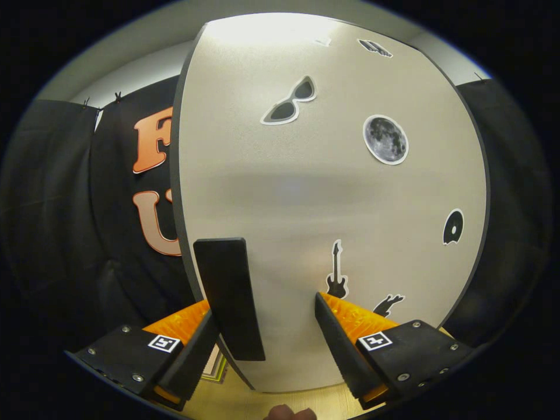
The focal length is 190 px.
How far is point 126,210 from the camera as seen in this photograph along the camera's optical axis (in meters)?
0.664

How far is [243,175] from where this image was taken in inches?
5.19

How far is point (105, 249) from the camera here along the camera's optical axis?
0.630 m

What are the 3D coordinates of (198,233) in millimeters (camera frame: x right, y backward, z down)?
(-61, -132, 20)

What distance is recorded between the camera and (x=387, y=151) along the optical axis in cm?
13.9

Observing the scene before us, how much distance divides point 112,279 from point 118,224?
1.046 feet

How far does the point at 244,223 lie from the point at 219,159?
5.7 centimetres

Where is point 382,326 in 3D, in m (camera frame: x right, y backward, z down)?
(0.064, -0.081, 0.079)

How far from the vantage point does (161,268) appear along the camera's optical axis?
0.692m

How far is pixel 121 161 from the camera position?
64.9 centimetres

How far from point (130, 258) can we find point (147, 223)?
9.64 inches

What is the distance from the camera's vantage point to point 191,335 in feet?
0.261

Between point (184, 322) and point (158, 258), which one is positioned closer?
point (184, 322)

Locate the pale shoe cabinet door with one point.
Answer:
[320,192]

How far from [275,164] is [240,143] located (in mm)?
32

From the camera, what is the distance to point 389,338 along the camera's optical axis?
0.202ft

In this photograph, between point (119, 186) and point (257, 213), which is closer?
point (257, 213)

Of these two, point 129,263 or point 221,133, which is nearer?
point 221,133

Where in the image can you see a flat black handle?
(229, 297)
